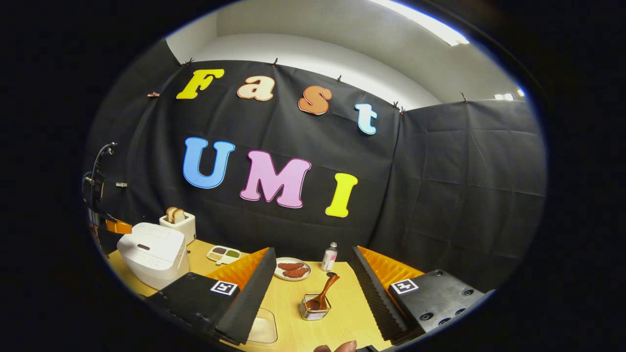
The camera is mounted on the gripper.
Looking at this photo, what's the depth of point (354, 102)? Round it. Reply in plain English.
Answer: It's 104 cm away.
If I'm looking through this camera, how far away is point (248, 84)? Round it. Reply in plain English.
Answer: That's 77 cm.
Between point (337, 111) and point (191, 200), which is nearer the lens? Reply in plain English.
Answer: Point (191, 200) is closer to the camera.
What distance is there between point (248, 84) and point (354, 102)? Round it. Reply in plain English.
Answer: About 77 cm.
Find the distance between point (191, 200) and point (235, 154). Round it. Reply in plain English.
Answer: Estimated: 42 cm.
